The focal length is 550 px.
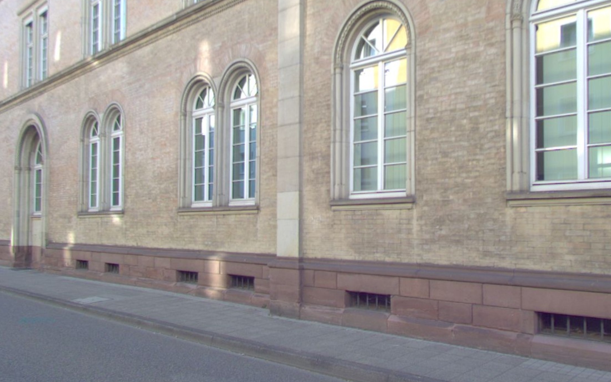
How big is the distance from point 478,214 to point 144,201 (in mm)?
8854

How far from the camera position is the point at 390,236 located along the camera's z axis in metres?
7.59

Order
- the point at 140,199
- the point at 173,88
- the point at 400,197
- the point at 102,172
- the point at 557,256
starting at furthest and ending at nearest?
the point at 102,172 > the point at 140,199 > the point at 173,88 > the point at 400,197 > the point at 557,256

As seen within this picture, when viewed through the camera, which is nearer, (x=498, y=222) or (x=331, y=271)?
(x=498, y=222)

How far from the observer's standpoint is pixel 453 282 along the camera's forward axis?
264 inches

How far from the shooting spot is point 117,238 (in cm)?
1421

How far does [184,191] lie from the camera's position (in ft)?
39.9

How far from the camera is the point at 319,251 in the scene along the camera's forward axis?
28.1 ft

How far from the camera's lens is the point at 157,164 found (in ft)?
42.4

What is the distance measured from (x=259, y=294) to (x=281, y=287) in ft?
3.80

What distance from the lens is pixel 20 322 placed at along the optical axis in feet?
30.3

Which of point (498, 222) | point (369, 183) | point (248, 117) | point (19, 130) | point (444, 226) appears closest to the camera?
point (498, 222)

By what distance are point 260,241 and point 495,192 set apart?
4800mm

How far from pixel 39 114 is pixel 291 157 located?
42.6ft

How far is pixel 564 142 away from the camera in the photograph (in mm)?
6633

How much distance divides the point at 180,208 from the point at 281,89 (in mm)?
4188

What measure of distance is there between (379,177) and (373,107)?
1125 mm

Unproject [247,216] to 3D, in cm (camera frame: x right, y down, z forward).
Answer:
(-108, 46, 1038)

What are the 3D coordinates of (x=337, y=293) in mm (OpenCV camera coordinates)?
(473, 1478, 8131)

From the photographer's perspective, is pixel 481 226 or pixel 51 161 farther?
pixel 51 161

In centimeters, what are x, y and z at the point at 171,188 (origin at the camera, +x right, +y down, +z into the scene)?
(-295, -5, 1242)

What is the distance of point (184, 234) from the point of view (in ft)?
39.2

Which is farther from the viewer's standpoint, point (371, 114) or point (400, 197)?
point (371, 114)
